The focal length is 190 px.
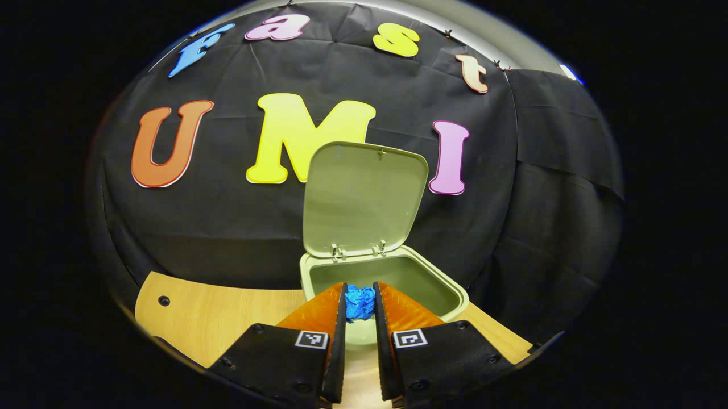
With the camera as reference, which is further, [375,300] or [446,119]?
[446,119]

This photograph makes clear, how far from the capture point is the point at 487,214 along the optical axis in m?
0.52

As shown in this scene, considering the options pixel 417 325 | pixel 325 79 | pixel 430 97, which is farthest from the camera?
pixel 430 97

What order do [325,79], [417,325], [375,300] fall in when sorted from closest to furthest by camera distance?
[417,325] < [375,300] < [325,79]

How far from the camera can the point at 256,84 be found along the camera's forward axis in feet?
0.97

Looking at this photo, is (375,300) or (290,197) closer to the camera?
(375,300)

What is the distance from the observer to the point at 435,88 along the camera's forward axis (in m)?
0.42

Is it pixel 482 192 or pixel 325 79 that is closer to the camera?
pixel 325 79

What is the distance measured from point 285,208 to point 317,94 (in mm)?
334

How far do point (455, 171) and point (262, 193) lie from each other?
53.1 cm

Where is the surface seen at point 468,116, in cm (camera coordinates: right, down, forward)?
(34.8, -34.1, 45.3)

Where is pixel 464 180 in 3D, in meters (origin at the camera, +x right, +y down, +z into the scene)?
(0.319, -0.094, 0.501)

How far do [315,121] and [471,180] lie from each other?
493mm

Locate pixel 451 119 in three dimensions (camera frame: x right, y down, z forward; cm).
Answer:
(27.4, -30.8, 44.9)

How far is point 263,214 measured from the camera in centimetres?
39.6

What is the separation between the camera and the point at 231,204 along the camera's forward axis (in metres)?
0.35

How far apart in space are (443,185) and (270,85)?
0.57 metres

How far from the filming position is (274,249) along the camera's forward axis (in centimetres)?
42.1

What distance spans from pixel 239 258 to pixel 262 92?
0.49 meters

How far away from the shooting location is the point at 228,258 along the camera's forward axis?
36.8 centimetres

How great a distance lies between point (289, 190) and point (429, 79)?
22.06 inches

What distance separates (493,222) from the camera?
516mm

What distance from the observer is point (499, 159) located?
48.7cm
